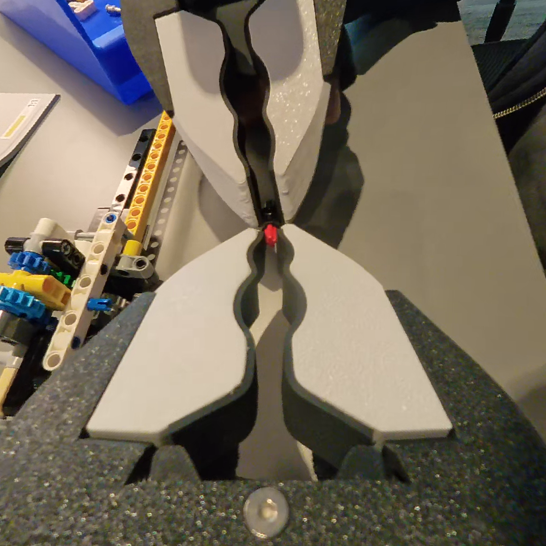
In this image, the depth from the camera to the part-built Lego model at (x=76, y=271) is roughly 0.155 m.
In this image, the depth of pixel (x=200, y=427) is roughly 0.068 m.
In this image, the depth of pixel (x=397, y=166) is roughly 0.214 m.
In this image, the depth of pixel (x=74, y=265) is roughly 0.151 m.
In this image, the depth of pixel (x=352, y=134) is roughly 0.231 m.
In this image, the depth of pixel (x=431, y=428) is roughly 0.065 m.
